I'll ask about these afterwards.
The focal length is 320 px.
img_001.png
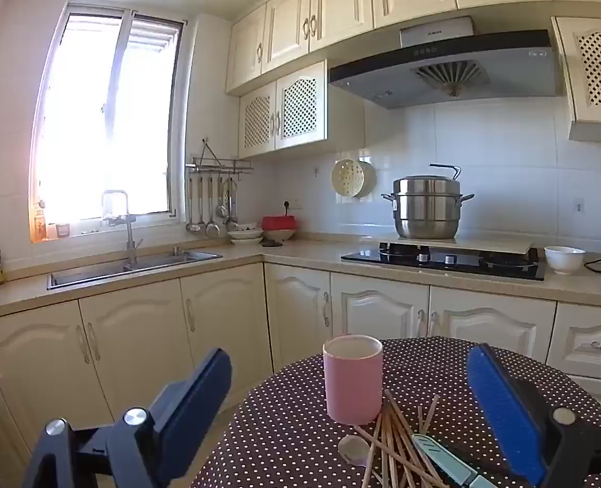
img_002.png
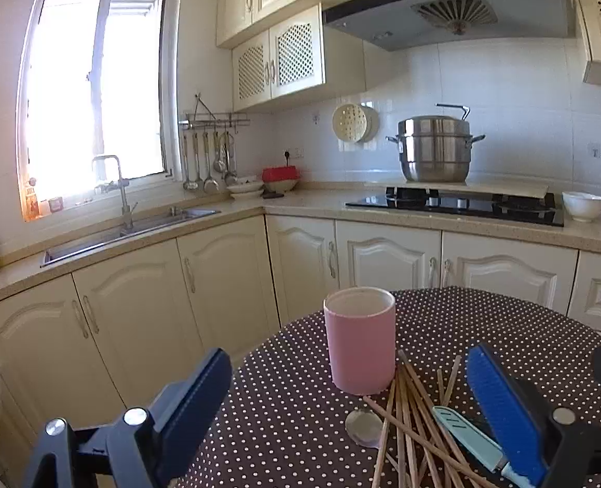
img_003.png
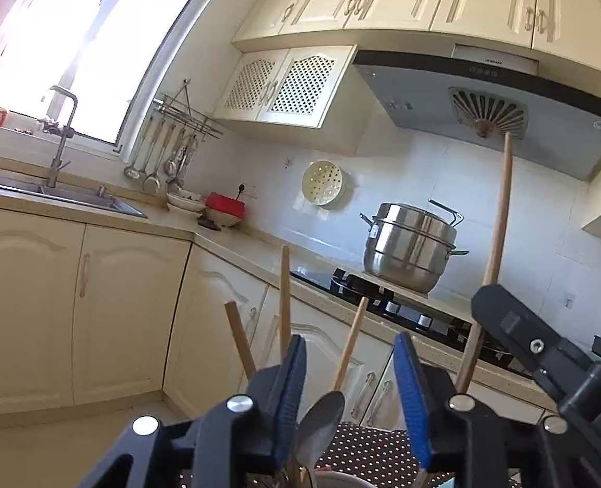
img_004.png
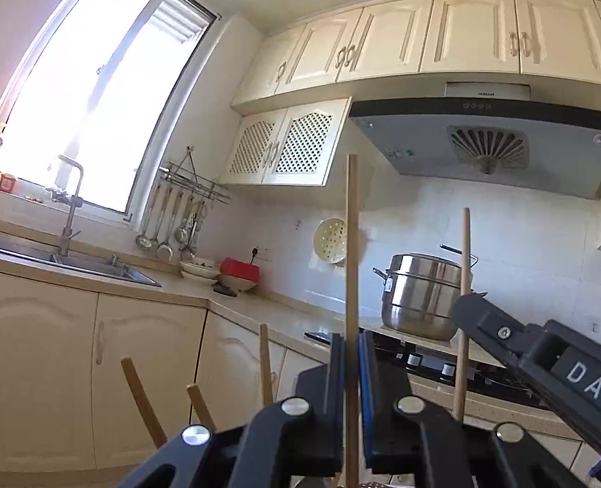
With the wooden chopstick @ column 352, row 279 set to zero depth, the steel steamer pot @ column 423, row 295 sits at 75.2 cm.
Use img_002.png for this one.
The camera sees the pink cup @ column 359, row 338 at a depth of 32.9 cm.
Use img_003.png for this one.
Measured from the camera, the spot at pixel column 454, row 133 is 120.3 cm away.
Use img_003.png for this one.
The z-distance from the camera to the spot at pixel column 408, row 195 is 133.4 cm.
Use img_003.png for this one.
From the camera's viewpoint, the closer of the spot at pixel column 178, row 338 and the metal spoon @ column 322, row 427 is the metal spoon @ column 322, row 427.
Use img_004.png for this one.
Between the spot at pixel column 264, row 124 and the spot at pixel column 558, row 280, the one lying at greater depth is the spot at pixel column 264, row 124.
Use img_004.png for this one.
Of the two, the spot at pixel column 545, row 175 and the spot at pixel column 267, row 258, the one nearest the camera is the spot at pixel column 545, row 175.
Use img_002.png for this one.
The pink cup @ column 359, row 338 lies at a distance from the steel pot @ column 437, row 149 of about 93.0 cm.
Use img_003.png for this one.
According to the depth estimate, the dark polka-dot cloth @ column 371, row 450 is 35.2 cm from the camera.
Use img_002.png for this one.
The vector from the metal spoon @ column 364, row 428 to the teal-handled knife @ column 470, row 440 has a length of 11.0 cm.
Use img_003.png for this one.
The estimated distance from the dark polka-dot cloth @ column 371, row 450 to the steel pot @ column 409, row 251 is 69.3 cm.
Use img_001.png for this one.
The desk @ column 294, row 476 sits 29.9 cm from the camera.
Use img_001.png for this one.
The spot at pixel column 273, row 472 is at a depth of 30.7 cm.
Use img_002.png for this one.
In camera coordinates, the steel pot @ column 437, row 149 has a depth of 103.1 cm.
